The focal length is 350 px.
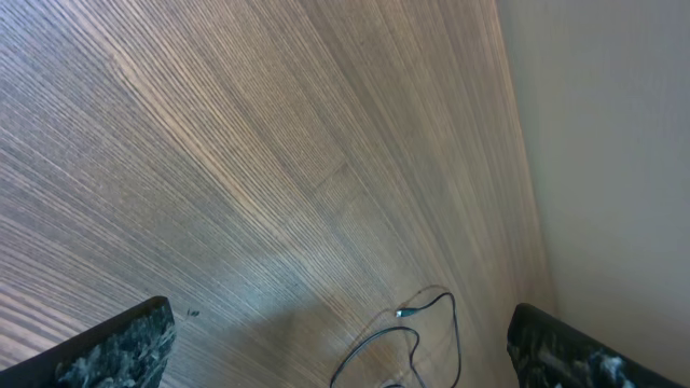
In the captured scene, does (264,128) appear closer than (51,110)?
No

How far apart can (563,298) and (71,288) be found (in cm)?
90.4

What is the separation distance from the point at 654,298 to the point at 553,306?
23.3cm

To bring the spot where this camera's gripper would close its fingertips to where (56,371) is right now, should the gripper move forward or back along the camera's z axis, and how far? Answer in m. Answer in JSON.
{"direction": "back", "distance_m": 0.037}

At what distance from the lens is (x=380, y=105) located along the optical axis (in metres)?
0.335

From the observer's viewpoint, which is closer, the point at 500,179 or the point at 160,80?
the point at 160,80

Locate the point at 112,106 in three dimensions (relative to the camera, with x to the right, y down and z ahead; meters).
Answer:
(-0.137, -0.052, 0.204)

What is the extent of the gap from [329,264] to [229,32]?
0.215m

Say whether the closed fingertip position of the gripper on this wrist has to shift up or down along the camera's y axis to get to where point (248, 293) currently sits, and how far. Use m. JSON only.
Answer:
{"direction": "down", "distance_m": 0.048}

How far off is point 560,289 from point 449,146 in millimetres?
577

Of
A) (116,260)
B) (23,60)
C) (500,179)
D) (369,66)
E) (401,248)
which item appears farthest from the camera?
(500,179)

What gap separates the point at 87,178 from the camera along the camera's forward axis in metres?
0.204

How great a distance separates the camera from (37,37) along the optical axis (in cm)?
17.8

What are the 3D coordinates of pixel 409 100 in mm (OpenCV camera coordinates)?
(65, -97, 359)

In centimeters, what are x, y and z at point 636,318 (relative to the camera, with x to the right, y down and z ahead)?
(57.2, 24.3, 68.0)

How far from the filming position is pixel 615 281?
2.115 feet

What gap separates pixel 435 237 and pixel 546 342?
1.217 feet

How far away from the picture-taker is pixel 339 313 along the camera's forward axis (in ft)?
1.191

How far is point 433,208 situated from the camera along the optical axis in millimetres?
427

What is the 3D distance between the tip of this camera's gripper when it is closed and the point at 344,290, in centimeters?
27.4

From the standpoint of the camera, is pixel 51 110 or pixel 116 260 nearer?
pixel 51 110

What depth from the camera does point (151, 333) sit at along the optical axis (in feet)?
0.278

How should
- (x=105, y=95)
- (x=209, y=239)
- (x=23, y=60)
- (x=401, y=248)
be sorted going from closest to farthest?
(x=23, y=60) → (x=105, y=95) → (x=209, y=239) → (x=401, y=248)

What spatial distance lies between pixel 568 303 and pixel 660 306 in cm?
19.5

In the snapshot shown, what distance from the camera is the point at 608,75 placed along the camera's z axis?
0.402 meters

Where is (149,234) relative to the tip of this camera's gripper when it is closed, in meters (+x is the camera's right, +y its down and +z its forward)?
(-0.130, -0.007, 0.136)

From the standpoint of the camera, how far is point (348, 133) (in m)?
0.319
